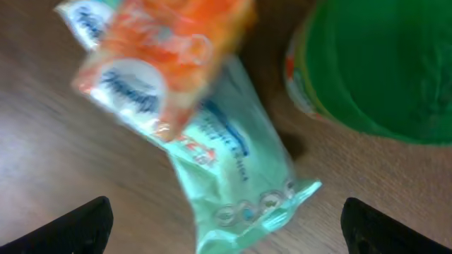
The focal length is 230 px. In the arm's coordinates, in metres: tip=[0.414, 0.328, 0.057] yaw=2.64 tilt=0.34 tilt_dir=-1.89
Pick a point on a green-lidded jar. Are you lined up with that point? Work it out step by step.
Green-lidded jar: at (369, 61)
Where the gripper would land: (227, 185)
Gap right in the picture ≈ 0.043 m
Gap up in the picture ≈ 0.057 m
Picture right, in the arm's axes = (cos(yaw), sin(yaw)) = (cos(2.64), sin(2.64)) = (-0.877, 0.481)
Picture up, in the arm's axes = (-sin(yaw), cos(yaw)) = (-0.481, -0.877)
Move = gap right * picture right + gap up * picture up = 0.043 * (-0.877, 0.481) + 0.057 * (-0.481, -0.877) = (-0.065, -0.029) m
Target = tip + move = (0.414, 0.328) + (-0.065, -0.029) = (0.349, 0.299) m
Distance to move = sqrt((-0.065)^2 + (-0.029)^2) = 0.071 m
Lined up (within 0.02 m)? 0.071 >= 0.02, so no
